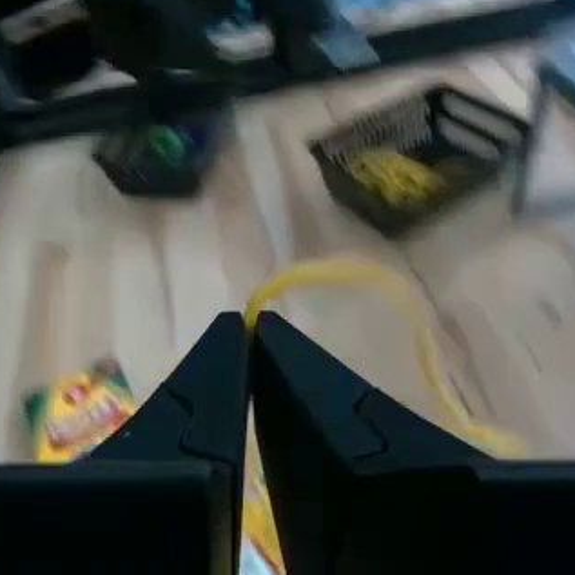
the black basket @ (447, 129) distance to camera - 21 in
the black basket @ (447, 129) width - 6 in
